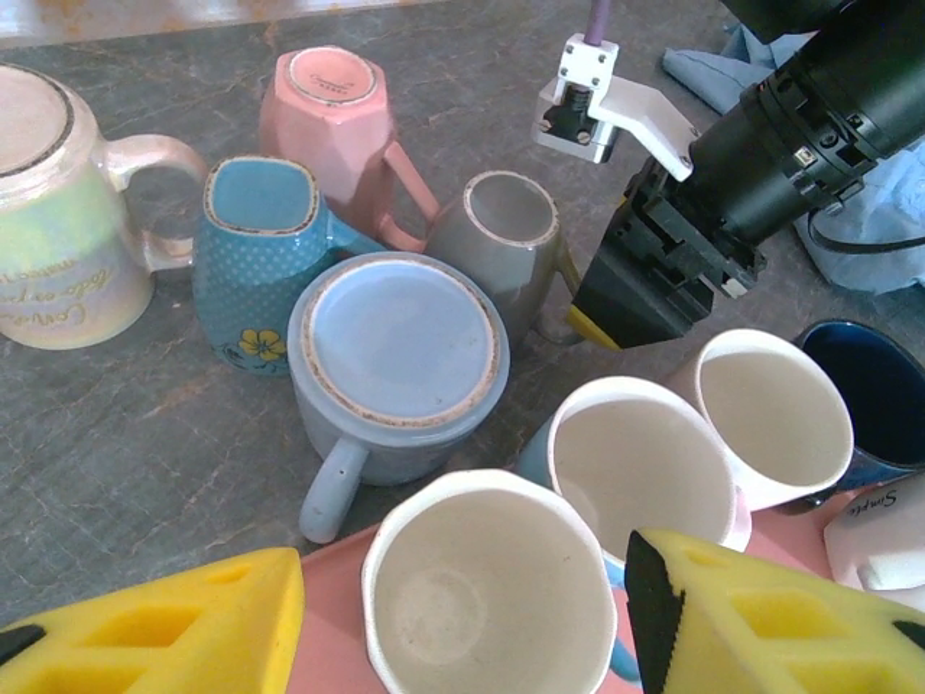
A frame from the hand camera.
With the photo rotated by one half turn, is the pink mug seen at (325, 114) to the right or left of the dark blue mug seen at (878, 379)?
Right.

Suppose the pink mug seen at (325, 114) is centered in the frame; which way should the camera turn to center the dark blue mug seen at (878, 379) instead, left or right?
Right.

